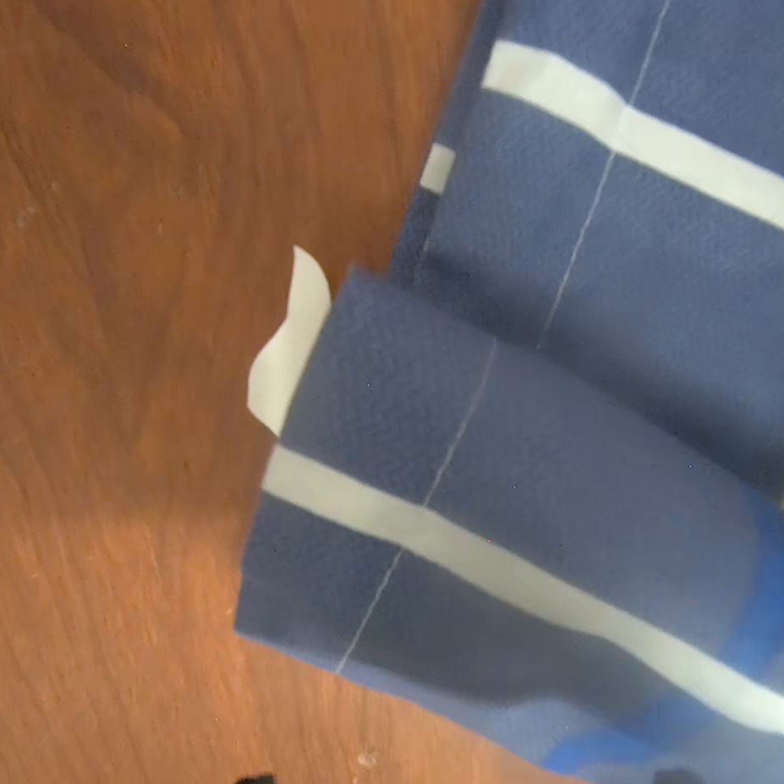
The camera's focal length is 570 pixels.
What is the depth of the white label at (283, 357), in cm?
12.7
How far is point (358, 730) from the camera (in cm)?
16.5
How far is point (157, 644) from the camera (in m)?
0.156
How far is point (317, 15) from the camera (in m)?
0.117
